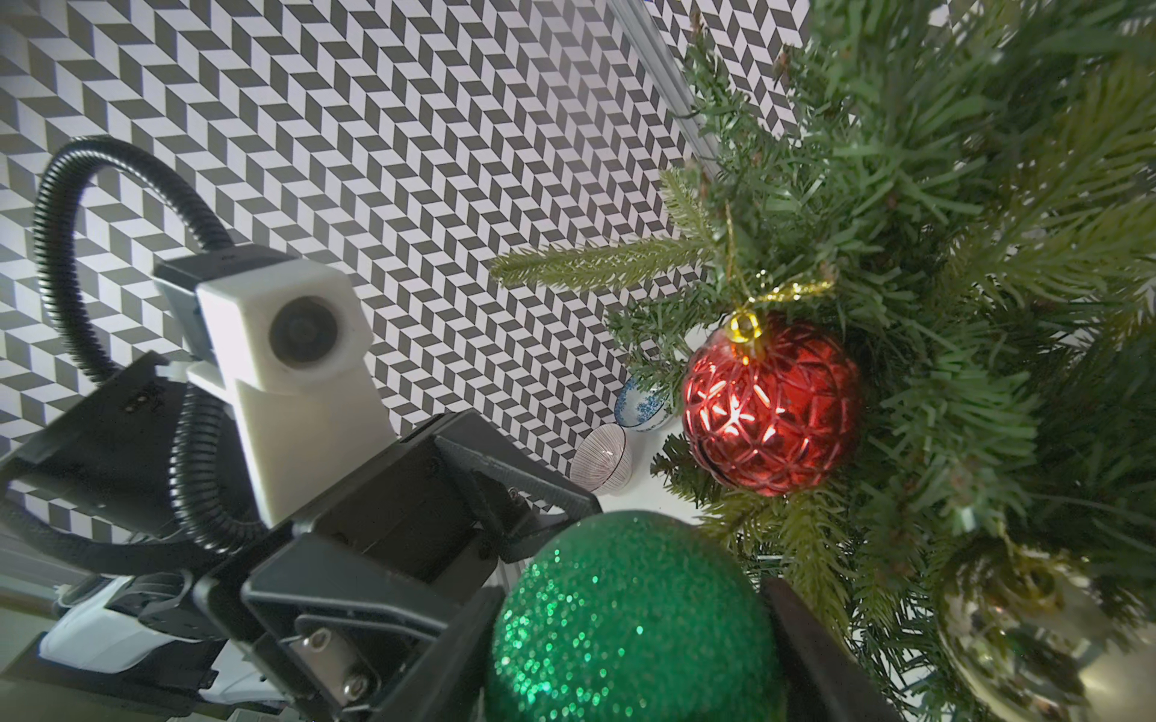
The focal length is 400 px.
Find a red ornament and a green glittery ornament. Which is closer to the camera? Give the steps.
Red ornament: at (772, 399), depth ≈ 11.3 cm
Green glittery ornament: at (632, 630), depth ≈ 6.7 cm
Compare the depths: 6.7 < 11.3
Closer: green glittery ornament
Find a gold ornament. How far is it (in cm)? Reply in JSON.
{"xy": [1053, 663], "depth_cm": 11.1}
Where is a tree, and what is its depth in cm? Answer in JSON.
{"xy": [949, 206], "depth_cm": 8.6}
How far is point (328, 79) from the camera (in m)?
0.499
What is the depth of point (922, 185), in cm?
8.8
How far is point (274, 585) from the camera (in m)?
0.123
